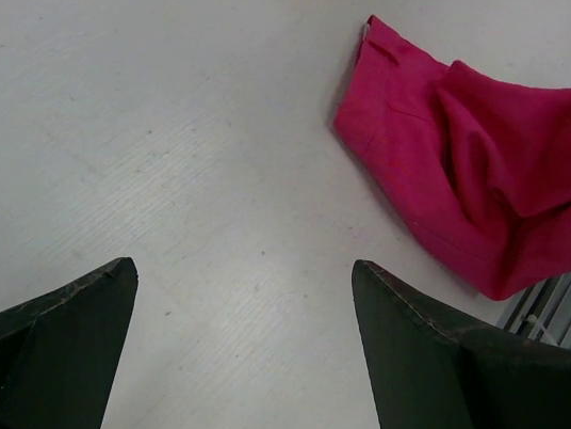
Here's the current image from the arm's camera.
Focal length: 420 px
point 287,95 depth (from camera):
0.402 m
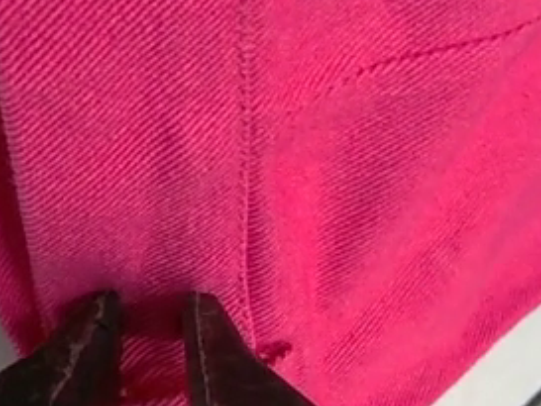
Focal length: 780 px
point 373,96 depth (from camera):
0.162 m
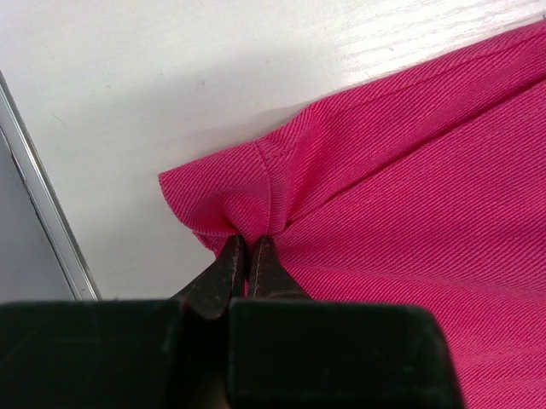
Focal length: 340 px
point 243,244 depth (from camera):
0.131 m
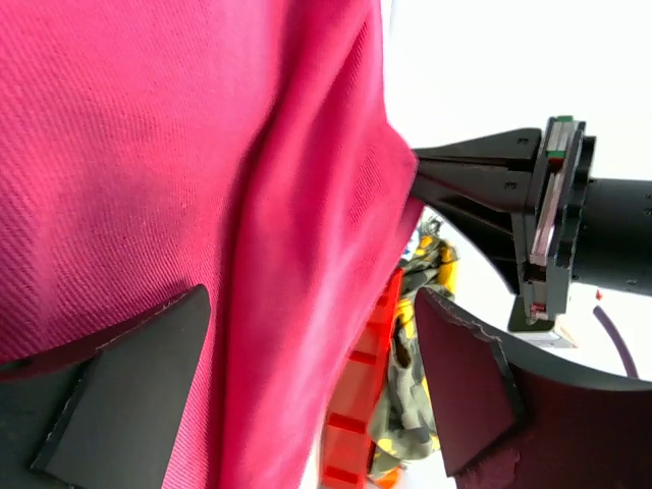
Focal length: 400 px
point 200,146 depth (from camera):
0.126 m
